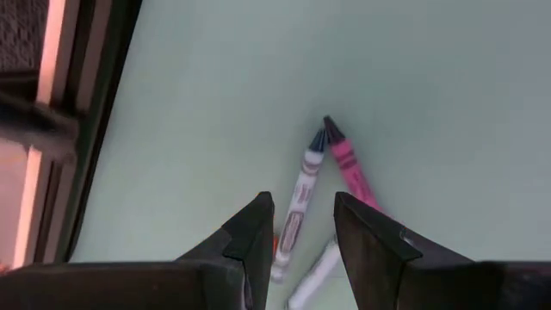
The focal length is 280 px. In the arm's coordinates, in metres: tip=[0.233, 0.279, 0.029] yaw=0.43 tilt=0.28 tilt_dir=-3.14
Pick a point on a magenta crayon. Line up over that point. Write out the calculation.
Magenta crayon: pixel (339, 143)
Where the gripper would land: (317, 176)
Offset right in the image ≈ 0.011 m
Offset up in the image ≈ 0.018 m
Image right, in the arm's axes = (cos(yaw), sin(yaw)) = (cos(0.43), sin(0.43)) = (0.909, 0.417)
Image up, in the arm's axes = (-sin(yaw), cos(yaw)) = (-0.417, 0.909)
Move = offset right * image right + offset up * image up = 0.011 * (0.909, 0.417) + 0.018 * (-0.417, 0.909) = (0.002, 0.021) m
Goal = tip + move = (0.233, 0.279) + (0.002, 0.021) = (0.235, 0.300) m
Distance to move = sqrt(0.002^2 + 0.021^2) = 0.021 m
Lined up already (within 0.02 m)? 0.021 >= 0.02, so no
